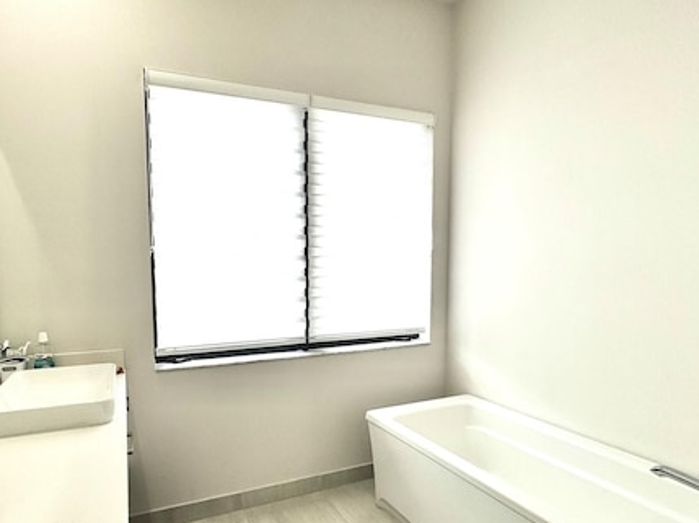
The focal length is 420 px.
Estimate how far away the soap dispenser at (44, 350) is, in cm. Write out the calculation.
Endpoints: (43, 331), (43, 368)
True span ≈ 17.2 cm
Span in pixels = 368 − 331 = 37 px
Depth = focal length × true span / span in pixels = 420 × 17.2 / 37 = 195.2 cm
